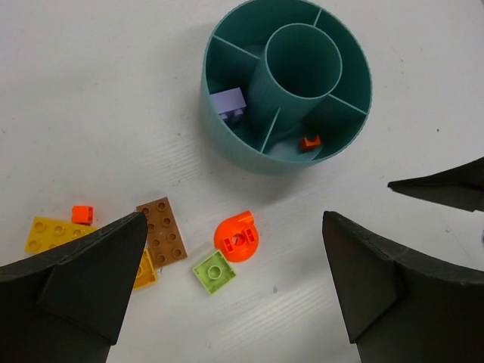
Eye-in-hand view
[request] To tow the yellow plate at (47, 233) further from the centre of the photo, which side of it should the rope be tied to, left or right?
[reply] left
[request] Would the NumPy slice img[:, img.shape[1] // 2:] include the brown plate at (162, 230)?
[reply] no
[request] The brown plate at (162, 230) would end up on which side, left or right, if the picture were turned through 360°?
[reply] left
